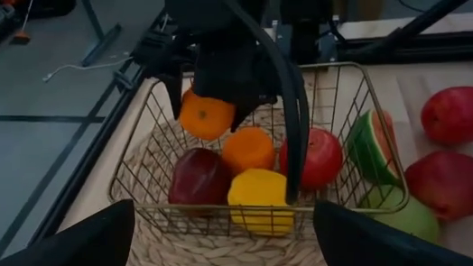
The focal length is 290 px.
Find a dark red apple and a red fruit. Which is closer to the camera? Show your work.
Dark red apple: pixel (202, 172), depth ≈ 37.4 cm
Red fruit: pixel (447, 177), depth ≈ 32.2 cm
Depths: 32.2 < 37.4
Answer: red fruit
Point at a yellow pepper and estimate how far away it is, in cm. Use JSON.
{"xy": [258, 185], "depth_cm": 34.5}
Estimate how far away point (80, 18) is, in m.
3.442
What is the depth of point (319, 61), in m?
0.586
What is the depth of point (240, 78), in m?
0.256
